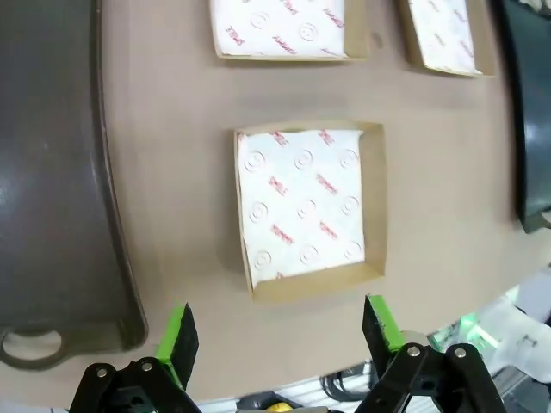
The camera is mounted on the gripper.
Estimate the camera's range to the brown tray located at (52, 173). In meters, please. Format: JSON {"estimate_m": 0.215}
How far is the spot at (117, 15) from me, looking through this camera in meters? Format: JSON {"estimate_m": 0.206}
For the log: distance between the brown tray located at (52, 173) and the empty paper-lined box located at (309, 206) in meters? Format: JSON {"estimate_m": 0.232}
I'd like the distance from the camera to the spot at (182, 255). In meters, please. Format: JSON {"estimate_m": 0.261}
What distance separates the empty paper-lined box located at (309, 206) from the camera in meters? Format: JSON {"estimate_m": 0.282}
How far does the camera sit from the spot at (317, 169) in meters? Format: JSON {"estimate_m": 0.277}
